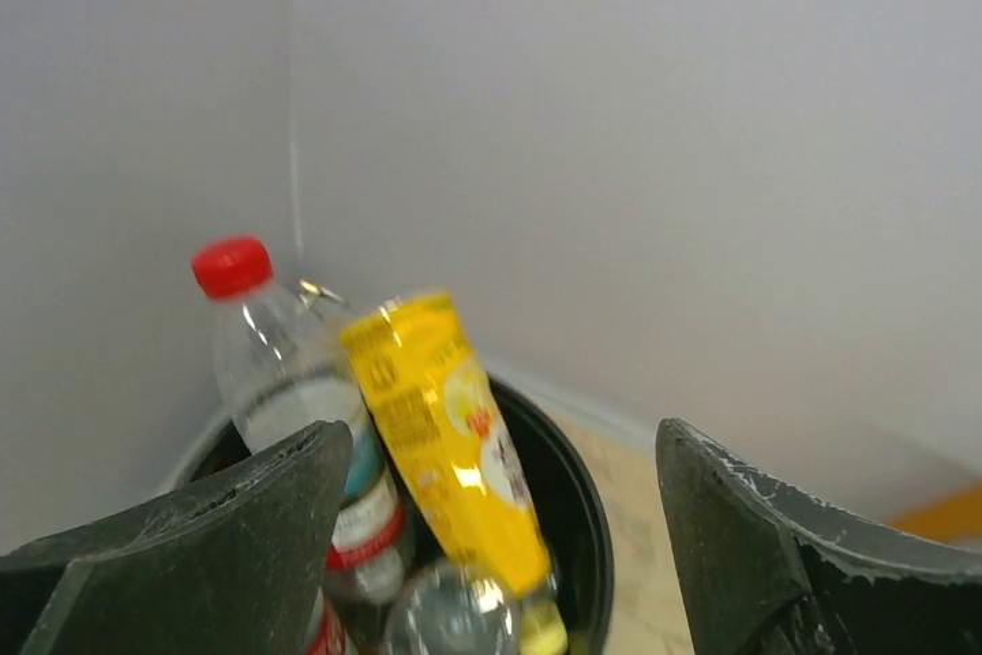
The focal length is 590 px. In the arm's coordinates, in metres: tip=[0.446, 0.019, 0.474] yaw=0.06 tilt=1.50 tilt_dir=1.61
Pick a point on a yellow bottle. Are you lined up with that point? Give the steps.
Yellow bottle: pixel (423, 382)
Spot straight below the gripper: (413, 600)
Offset right in the image: about -0.011 m
Offset up in the image: about 0.093 m
Image right, in the arm's axes = (cos(yaw), sin(yaw)) = (cos(0.06), sin(0.06)) = (0.998, 0.060)
Image up, in the arm's axes = (-sin(yaw), cos(yaw)) = (-0.060, 0.998)
Move = offset right * image right + offset up * image up = -0.011 * (0.998, 0.060) + 0.093 * (-0.060, 0.998) = (-0.017, 0.092) m
New position = tip + move = (0.446, 0.019) + (-0.017, 0.092) = (0.429, 0.111) m
Distance to move = sqrt((-0.017)^2 + 0.092^2) = 0.094 m
Lined up (within 0.02 m)? 0.094 >= 0.02, so no
